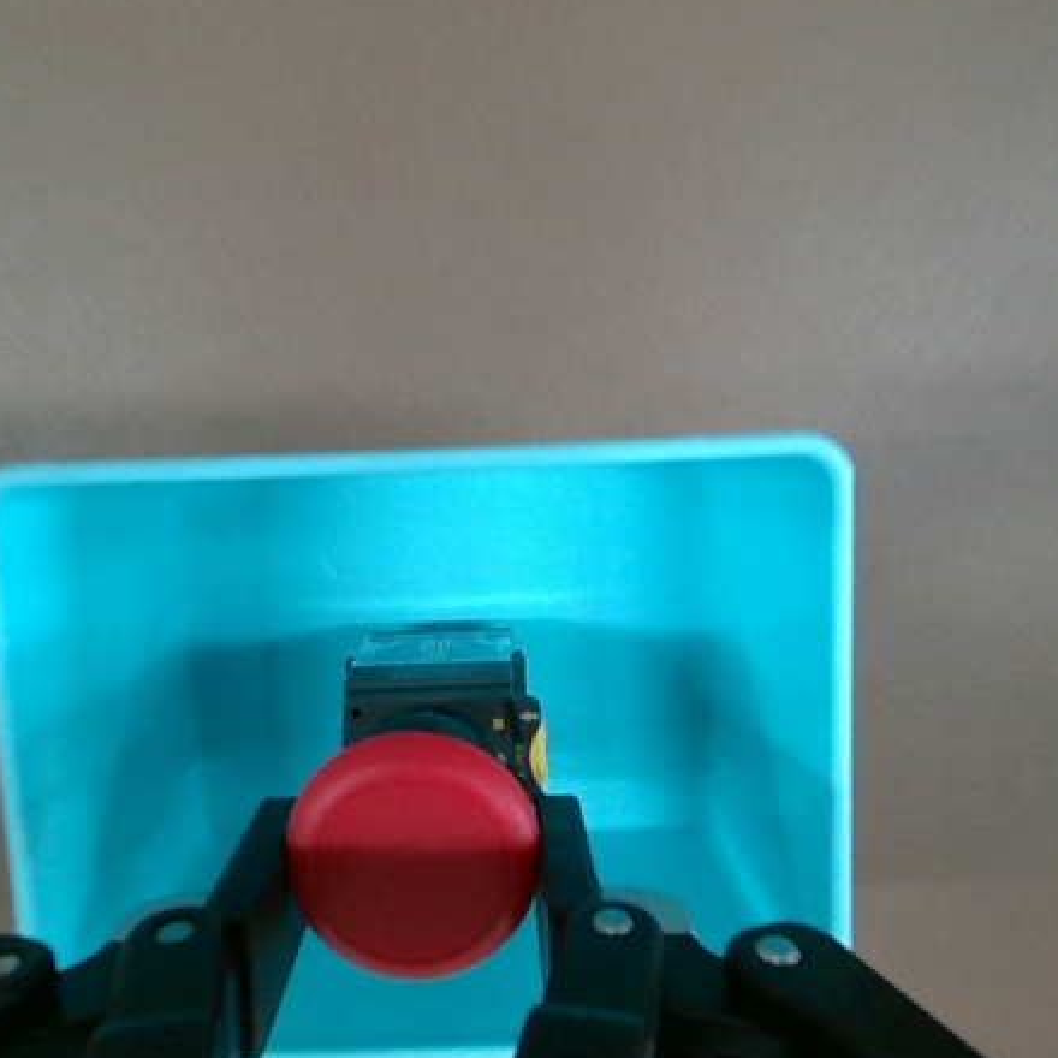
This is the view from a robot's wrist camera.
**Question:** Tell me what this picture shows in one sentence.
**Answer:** A black two-fingered gripper is around a red mushroom-shaped button with a dark base, with a bright blue bin below it.

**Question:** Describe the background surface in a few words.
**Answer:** A plain greyish-brown surface

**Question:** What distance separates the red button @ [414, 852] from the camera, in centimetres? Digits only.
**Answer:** 13.4

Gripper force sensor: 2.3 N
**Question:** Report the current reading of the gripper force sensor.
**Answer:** The gripper force sensor reads 2.3 N.

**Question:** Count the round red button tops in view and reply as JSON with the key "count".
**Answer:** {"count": 1}

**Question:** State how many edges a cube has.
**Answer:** A cube has 12 edges.

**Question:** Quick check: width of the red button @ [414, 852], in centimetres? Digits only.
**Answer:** 3.7

